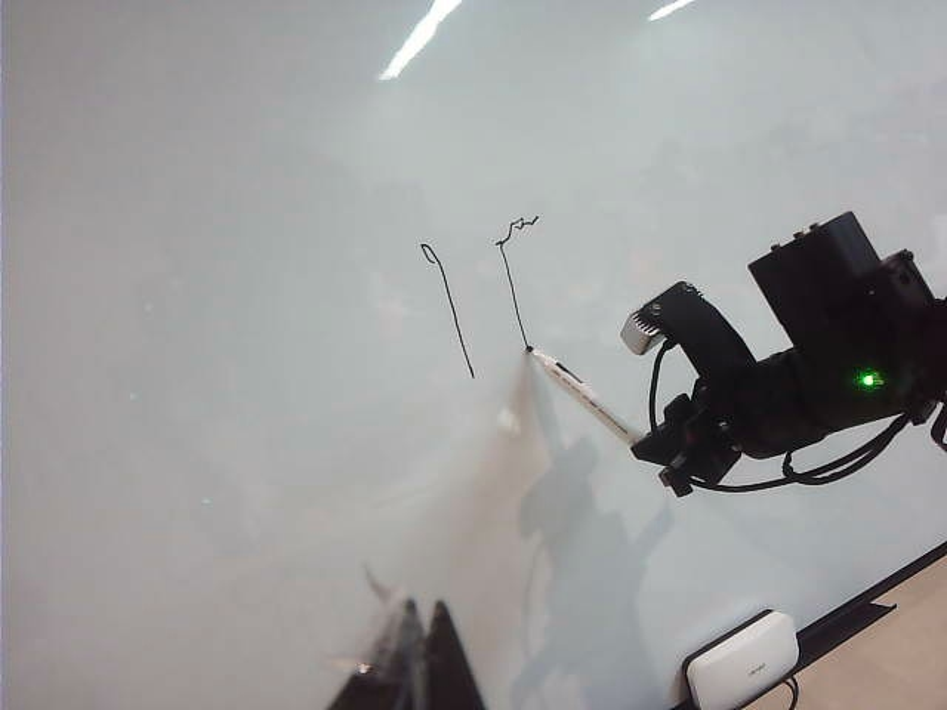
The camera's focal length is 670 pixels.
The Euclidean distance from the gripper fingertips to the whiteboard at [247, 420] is 0.434 metres.
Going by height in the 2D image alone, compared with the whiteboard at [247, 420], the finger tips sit lower.
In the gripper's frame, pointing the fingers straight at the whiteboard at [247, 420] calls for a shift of 0.170 metres to the left and 0.202 metres down.
